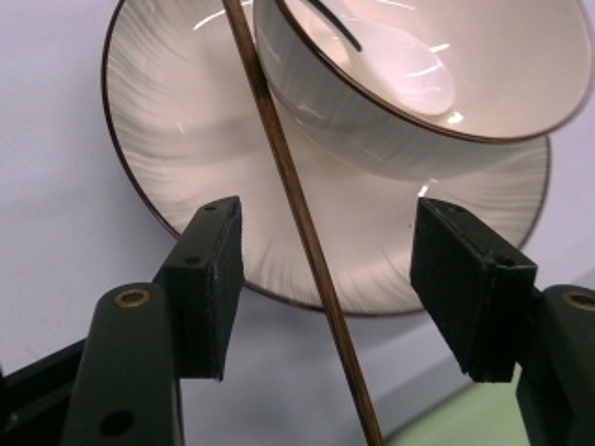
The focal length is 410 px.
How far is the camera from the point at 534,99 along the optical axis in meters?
0.145

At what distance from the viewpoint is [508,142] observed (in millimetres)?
113

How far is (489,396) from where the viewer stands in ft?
0.530

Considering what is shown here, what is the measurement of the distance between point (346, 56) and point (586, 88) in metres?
0.077

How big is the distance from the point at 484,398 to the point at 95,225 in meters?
0.166

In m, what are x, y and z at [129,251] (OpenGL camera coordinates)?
(-0.064, -0.011, -0.152)

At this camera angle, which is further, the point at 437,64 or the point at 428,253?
the point at 437,64

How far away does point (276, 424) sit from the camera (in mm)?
144

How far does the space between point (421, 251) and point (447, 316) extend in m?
0.018

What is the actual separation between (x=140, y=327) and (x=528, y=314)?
0.067 meters

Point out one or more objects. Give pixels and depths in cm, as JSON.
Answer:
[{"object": "chopstick", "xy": [285, 175], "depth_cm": 16.3}]

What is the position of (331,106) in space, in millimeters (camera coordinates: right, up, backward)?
(10, 33, -115)

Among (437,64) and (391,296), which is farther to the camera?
(437,64)

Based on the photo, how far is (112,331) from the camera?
62mm

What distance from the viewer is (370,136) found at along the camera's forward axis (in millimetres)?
116

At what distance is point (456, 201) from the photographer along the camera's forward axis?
0.592ft

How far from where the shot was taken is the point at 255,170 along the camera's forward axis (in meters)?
0.167
